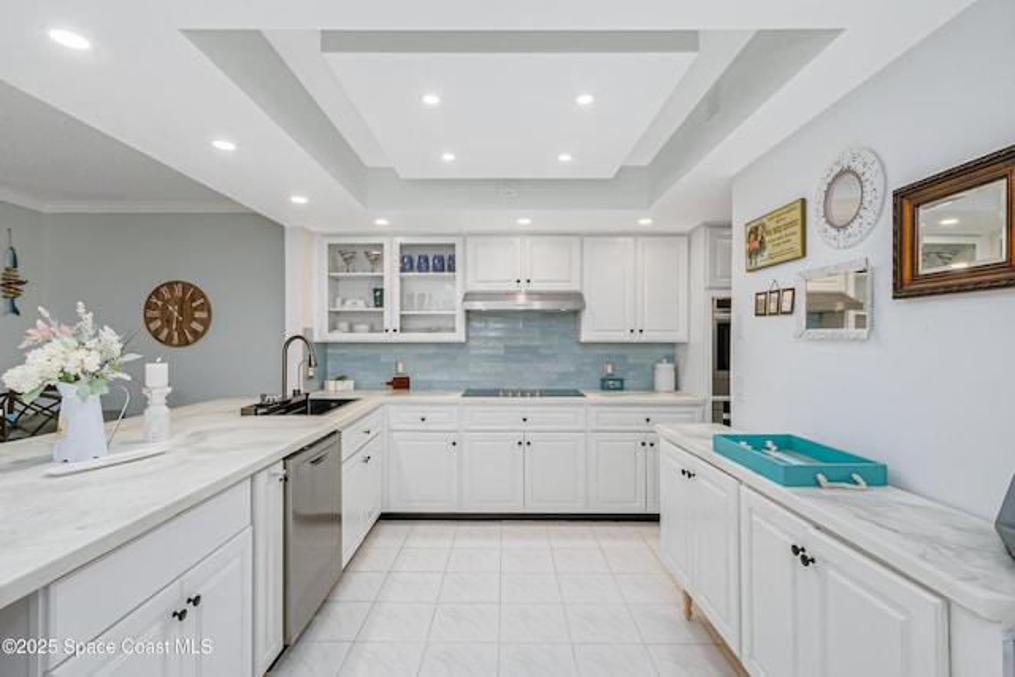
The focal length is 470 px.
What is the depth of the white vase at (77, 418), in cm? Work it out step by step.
Opposite edges: (73, 384), (73, 462)
Real span ≈ 26.6 cm
Span in pixels = 462 − 384 = 78 px
Depth = focal length × real span ÷ span in pixels = 470 × 26.6 ÷ 78 = 160.3 cm
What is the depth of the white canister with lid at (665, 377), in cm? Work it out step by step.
Opposite edges: (664, 358), (664, 392)
Real span ≈ 29.6 cm
Span in pixels = 392 − 358 = 34 px
Depth = focal length × real span ÷ span in pixels = 470 × 29.6 ÷ 34 = 409.2 cm
